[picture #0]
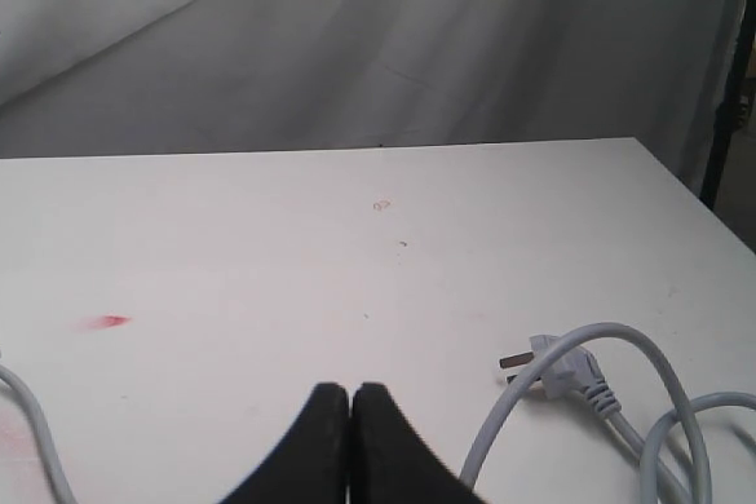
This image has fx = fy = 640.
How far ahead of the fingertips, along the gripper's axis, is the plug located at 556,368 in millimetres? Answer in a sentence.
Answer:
Ignoring sideways offset, the plug located at 556,368 is ahead of the fingertips along the gripper's pointing direction by 201 millimeters.
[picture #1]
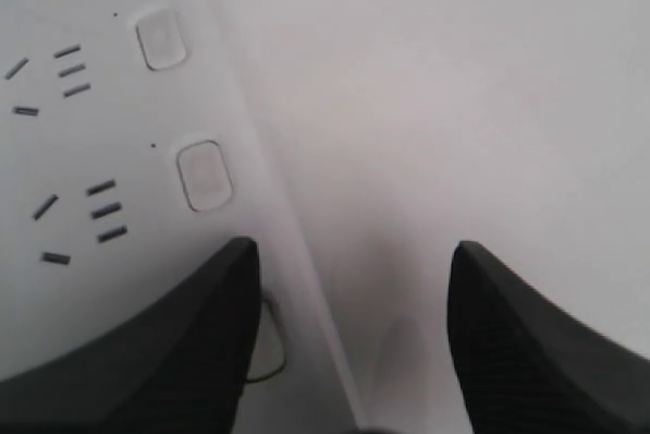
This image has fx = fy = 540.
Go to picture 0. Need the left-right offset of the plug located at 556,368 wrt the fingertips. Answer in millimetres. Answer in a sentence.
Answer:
Measured sideways from the fingers, the position of the plug located at 556,368 is 115 millimeters right.
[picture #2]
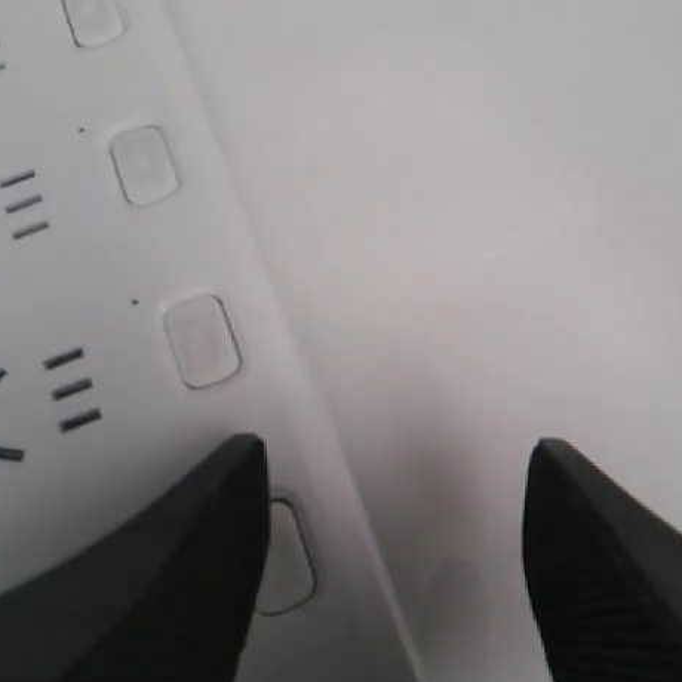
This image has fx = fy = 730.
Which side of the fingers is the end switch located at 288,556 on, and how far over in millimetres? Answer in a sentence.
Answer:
Taken left-right from the claw, the end switch located at 288,556 is located 19 millimeters left.
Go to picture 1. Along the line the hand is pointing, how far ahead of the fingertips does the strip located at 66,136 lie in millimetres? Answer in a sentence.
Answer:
Looking down the gripper's axis, the fingertips are behind the strip located at 66,136 by 25 millimeters.
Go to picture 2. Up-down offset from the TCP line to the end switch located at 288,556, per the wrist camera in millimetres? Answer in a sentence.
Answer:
In the gripper's own frame, the end switch located at 288,556's up/down displacement from the approach line is 12 millimeters down.
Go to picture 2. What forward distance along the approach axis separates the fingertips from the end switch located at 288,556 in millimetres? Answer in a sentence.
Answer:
In the gripper's forward direction, the gap from the tips to the end switch located at 288,556 measures 9 millimeters.
